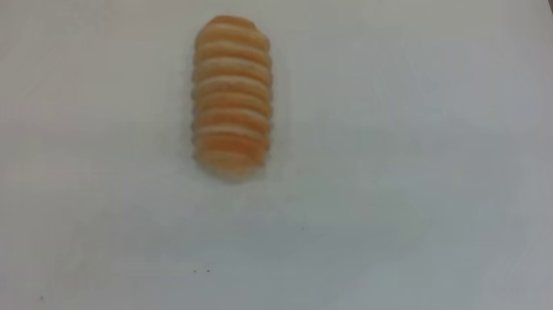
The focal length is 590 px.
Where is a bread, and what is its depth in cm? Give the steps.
Position in the image: (233, 75)
Edge pixels: (232, 16), (232, 178)
Apparent size = 178 − 16 = 162 px
Real size ≈ 14.5 cm
Distance from the camera = focal length × real size / apparent size = 590 × 14.5 / 162 = 52.8 cm
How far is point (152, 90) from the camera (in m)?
0.517
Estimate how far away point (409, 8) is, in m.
0.580
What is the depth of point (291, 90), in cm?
53.0
